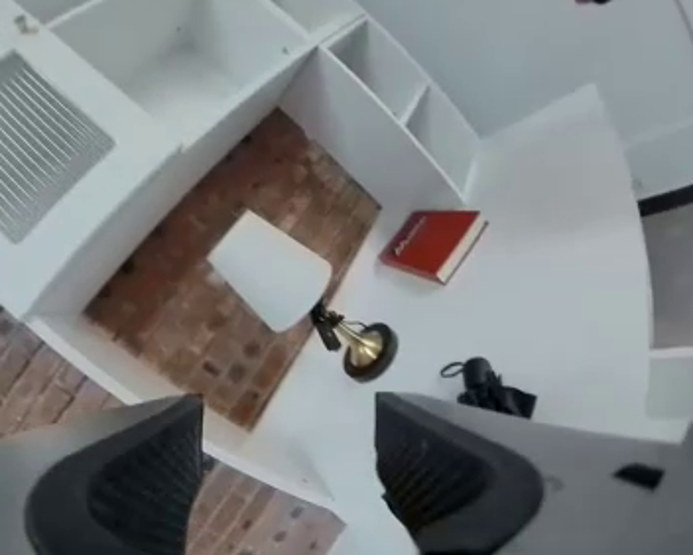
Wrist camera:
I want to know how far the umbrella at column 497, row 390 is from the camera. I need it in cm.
roughly 34.2 cm
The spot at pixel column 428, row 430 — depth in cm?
roughly 7.1 cm
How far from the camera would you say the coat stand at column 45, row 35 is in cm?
not found
